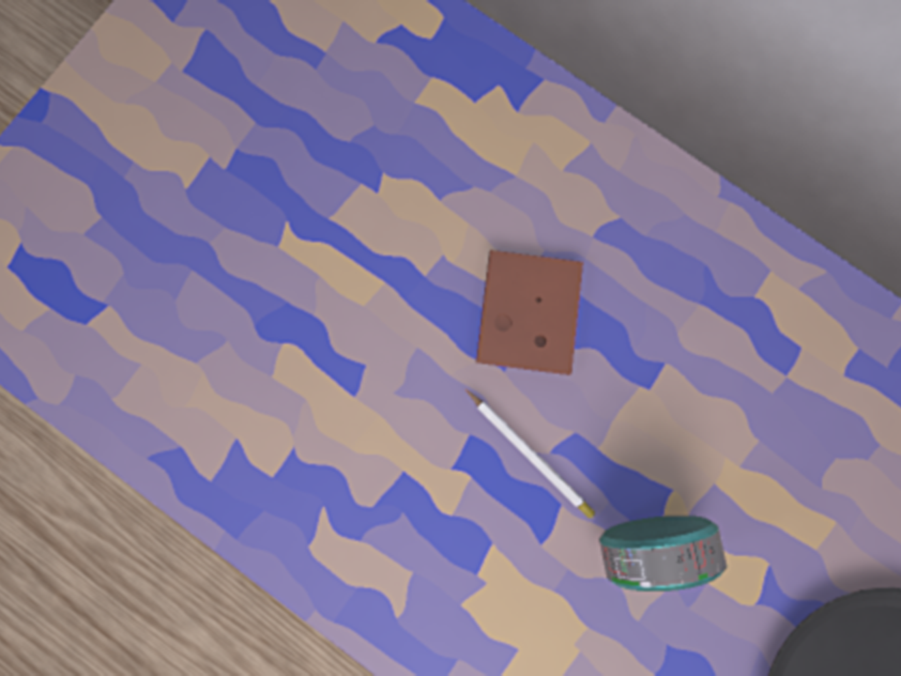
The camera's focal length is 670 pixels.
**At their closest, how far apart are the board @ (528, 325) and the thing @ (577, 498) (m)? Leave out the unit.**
0.02

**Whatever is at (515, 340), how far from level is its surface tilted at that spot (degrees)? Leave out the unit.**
1

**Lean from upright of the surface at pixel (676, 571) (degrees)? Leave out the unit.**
82

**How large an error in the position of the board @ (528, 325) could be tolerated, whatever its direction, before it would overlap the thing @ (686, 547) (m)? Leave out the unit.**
0.12

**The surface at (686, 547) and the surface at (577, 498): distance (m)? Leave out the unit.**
0.10

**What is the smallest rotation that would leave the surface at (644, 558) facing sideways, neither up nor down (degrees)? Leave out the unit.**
56

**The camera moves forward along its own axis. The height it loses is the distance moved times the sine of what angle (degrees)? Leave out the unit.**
83

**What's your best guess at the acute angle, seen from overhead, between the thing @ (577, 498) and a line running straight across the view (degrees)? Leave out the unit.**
45

